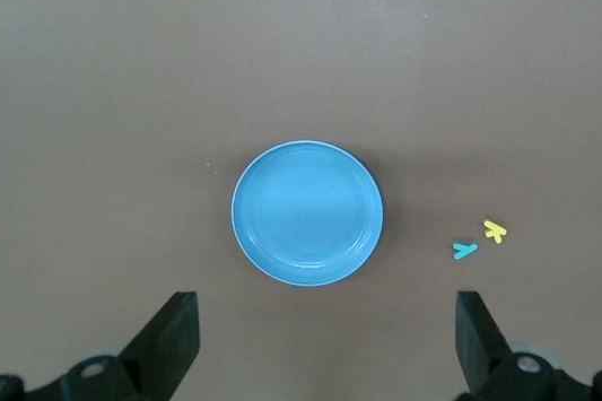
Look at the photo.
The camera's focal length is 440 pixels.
<question>Is the round mid-blue plate at pixel 305,199 small enough across to fit a 3.7 inches opening?
[A] Yes
[B] No</question>
<answer>B</answer>
